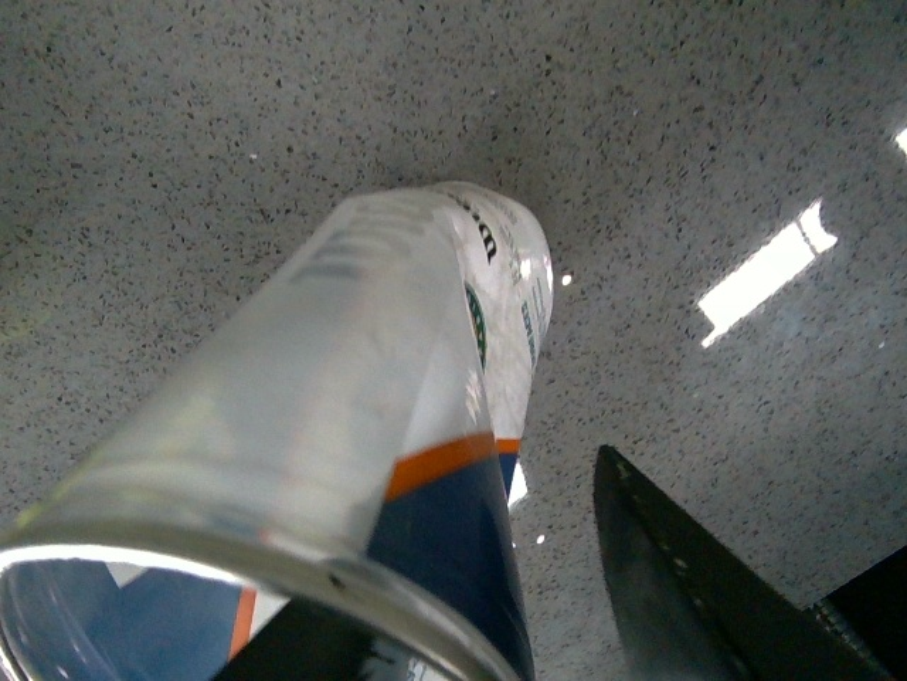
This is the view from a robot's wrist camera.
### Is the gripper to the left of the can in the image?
nope

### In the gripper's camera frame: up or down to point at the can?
up

